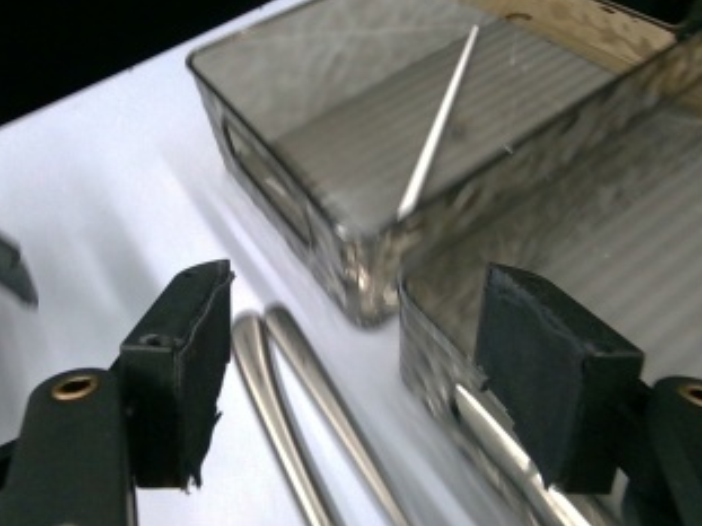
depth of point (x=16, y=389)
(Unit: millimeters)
234 mm

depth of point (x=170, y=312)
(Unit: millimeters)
76 mm

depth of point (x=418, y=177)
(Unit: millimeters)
289 mm

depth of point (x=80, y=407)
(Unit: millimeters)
59 mm

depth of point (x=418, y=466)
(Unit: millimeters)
202 mm

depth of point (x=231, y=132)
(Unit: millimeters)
245 mm

